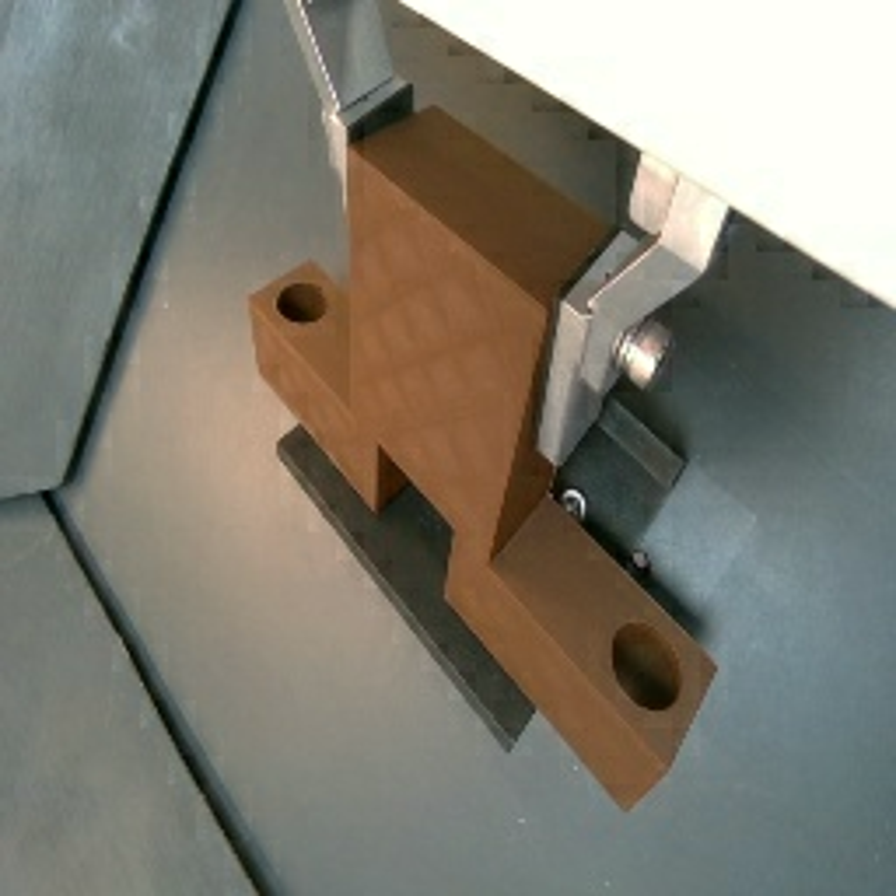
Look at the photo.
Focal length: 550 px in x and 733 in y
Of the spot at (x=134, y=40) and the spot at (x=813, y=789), the spot at (x=134, y=40) is higher.
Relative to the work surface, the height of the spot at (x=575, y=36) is 12.6 cm.
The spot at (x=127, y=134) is 2.3 cm above the work surface.
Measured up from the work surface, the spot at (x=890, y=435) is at 0.0 cm.
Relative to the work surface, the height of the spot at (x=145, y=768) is 1.8 cm.
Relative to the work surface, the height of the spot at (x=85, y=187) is 3.0 cm.
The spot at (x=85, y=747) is 3.0 cm above the work surface.
